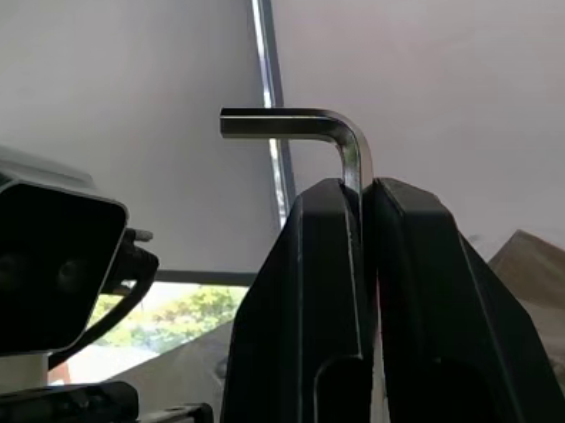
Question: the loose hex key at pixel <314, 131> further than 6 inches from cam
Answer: No.

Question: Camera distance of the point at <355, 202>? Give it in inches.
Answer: 3.8 inches.

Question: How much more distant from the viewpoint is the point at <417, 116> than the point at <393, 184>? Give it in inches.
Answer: 22.0 inches.

